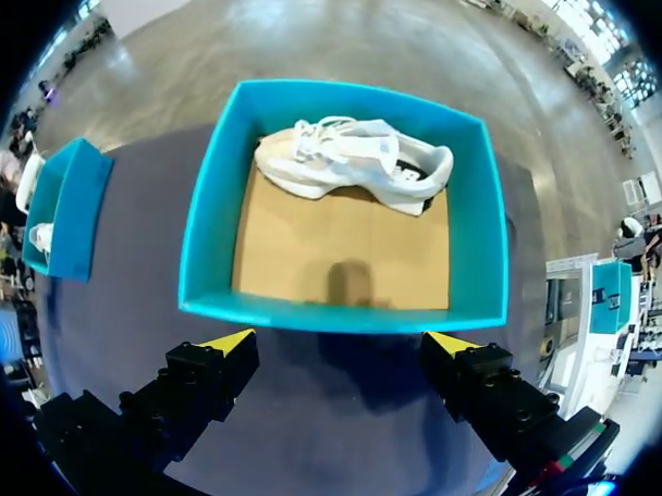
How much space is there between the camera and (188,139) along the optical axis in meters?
0.368

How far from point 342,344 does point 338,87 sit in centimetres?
36.9

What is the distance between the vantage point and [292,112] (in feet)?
1.005

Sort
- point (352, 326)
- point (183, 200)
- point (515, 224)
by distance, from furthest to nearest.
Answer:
point (515, 224) > point (183, 200) > point (352, 326)

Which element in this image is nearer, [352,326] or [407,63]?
[352,326]

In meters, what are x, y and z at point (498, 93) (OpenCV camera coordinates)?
(1.790, -1.712, 1.550)

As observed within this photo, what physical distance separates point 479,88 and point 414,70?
30.30 inches

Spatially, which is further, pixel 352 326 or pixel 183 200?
pixel 183 200

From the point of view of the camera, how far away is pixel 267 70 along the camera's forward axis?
52.66 inches

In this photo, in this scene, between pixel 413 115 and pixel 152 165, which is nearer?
pixel 413 115

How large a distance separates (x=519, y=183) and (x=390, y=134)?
41.0cm

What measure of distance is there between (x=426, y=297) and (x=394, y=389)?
0.167m

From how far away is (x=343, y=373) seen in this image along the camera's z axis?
0.320 metres

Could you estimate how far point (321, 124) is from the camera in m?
0.274

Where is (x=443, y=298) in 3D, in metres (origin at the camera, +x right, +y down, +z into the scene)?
(0.188, 0.085, 0.344)

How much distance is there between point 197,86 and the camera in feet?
4.105

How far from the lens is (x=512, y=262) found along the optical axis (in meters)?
0.371

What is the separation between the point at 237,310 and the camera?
0.203 m

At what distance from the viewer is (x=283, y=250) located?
341 millimetres

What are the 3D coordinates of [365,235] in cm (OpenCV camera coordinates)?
(5.3, -2.0, 35.4)

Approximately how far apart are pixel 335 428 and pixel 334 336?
0.174 m

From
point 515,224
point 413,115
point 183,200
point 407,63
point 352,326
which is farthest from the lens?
point 407,63

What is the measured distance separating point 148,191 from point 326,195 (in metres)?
0.365
